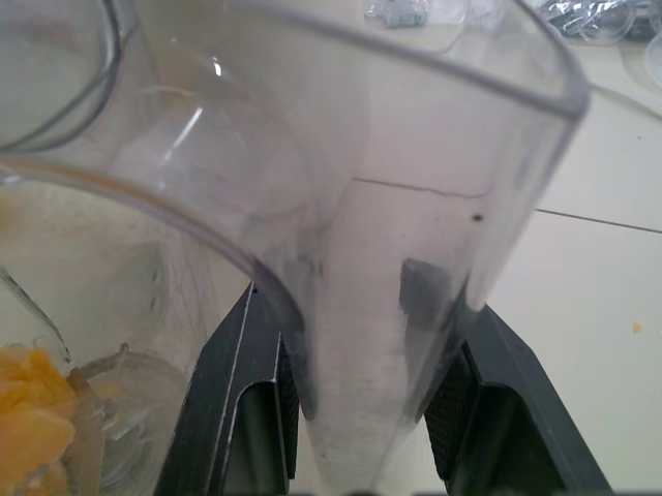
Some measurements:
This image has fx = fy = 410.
The depth of the point at (645, 52) is 36 centimetres.
The range from the camera to the point at (280, 406) is 6 centimetres.
In terms of distance to the camera, between the point at (209, 341) and the point at (349, 481) the larger belongs to the point at (349, 481).
Seen from the camera, the point at (260, 384) lies at a depth of 6 centimetres.
Judging by eye, the point at (213, 354) is 7 centimetres from the camera.
As the crow flies, the point at (349, 481) to the point at (260, 384) is 5 centimetres.
The distance separating the point at (618, 67) and the point at (213, 354) is roughly 43 centimetres.
